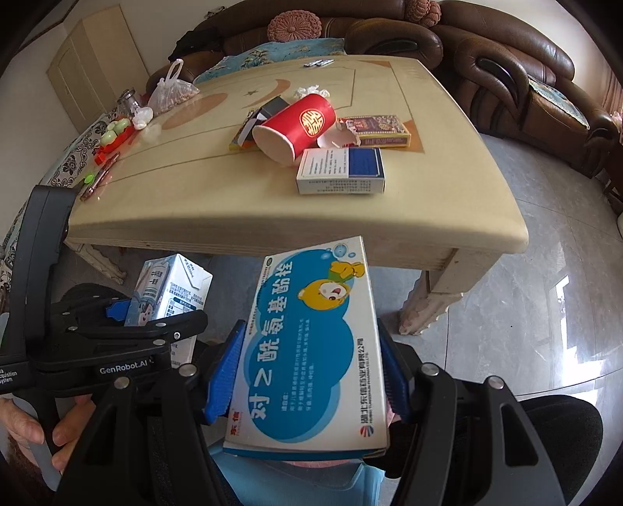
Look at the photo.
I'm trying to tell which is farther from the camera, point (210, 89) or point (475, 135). Point (210, 89)
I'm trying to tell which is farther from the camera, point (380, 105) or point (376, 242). Point (380, 105)
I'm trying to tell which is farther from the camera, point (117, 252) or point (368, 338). Point (117, 252)
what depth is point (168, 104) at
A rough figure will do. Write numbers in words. Fifty-seven centimetres
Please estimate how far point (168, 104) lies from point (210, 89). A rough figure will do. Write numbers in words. Sixteen centimetres
